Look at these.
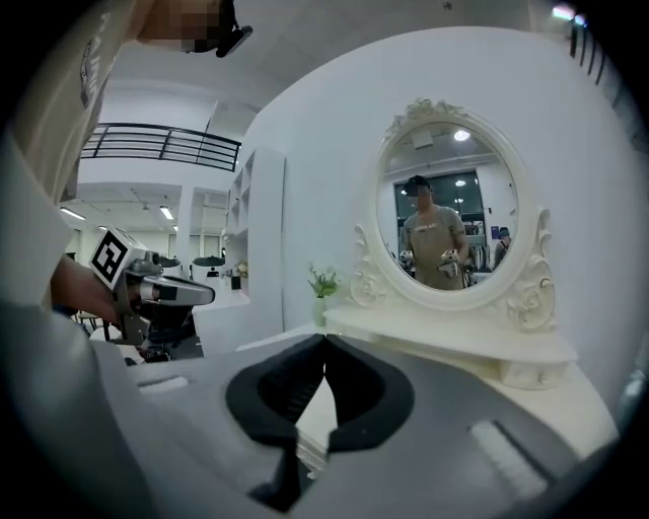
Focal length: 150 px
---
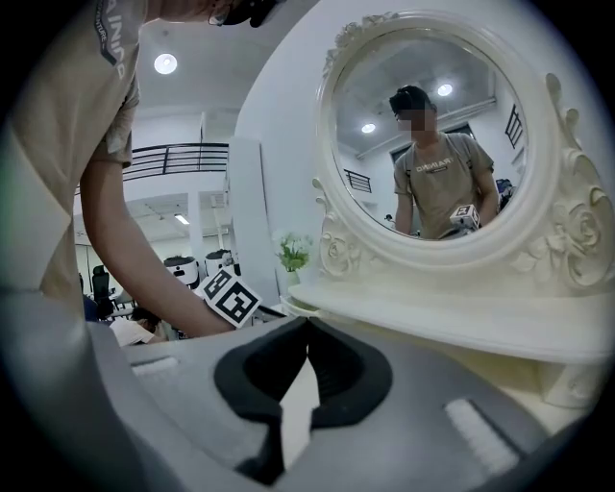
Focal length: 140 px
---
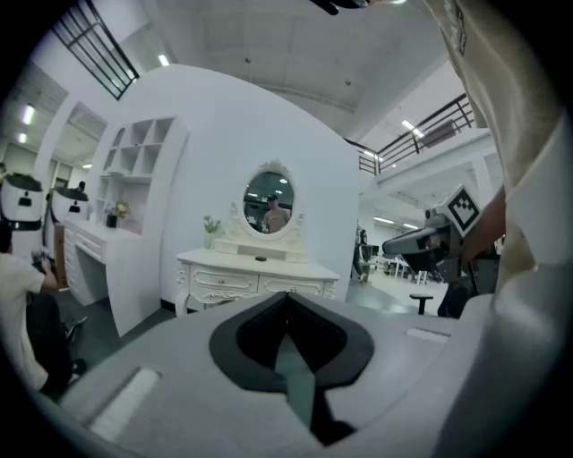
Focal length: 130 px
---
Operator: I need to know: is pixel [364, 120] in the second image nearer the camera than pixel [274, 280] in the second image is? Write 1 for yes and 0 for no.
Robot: 1
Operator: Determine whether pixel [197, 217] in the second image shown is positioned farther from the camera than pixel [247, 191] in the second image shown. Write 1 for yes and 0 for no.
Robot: 1
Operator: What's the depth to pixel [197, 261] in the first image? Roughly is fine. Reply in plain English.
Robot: Around 1.96 m.
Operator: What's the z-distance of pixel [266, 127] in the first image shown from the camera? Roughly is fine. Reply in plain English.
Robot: Its depth is about 1.73 m.
